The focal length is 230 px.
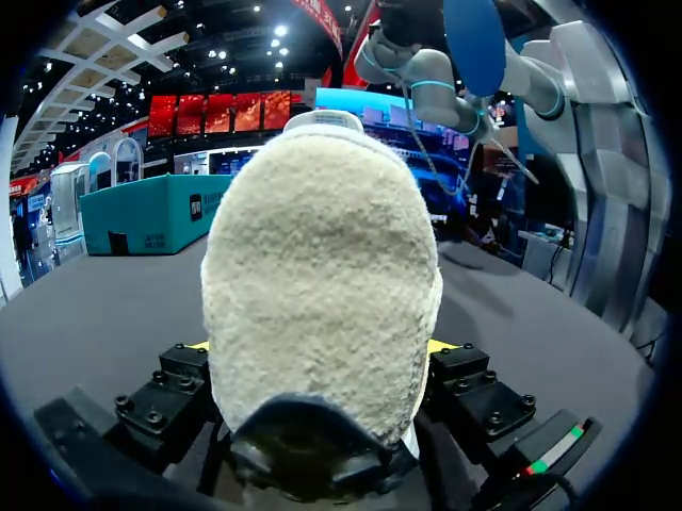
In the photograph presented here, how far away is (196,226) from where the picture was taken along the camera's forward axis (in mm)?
411

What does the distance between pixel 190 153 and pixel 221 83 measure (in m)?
2.238

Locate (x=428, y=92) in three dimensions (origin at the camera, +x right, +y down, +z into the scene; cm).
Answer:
(19.2, -32.1, 33.1)

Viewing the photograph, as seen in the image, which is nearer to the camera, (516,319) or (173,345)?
(173,345)

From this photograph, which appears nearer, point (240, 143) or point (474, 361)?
point (474, 361)

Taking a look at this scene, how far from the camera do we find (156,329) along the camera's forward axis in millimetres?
145

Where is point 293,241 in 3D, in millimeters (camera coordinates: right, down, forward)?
(-10, -3, 58)

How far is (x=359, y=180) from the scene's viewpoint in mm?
59

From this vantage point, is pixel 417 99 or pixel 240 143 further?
pixel 240 143

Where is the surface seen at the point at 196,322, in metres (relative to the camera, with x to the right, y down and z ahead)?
(-0.119, 0.060, 0.167)

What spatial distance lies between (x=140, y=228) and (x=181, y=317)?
0.267 meters

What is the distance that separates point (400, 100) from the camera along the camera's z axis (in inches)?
74.70

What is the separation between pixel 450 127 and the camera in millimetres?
399

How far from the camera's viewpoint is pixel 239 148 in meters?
5.292

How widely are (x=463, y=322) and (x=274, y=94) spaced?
6.889 metres

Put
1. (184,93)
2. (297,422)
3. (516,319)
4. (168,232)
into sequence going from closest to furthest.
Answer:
(297,422)
(516,319)
(168,232)
(184,93)

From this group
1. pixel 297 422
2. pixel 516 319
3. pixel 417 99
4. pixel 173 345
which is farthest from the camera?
pixel 417 99

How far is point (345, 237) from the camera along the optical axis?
5.9cm

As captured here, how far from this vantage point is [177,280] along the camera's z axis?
24.0 cm

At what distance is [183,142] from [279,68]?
11.203 feet

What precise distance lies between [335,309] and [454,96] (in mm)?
506

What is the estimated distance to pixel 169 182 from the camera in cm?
29.4

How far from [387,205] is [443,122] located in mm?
472
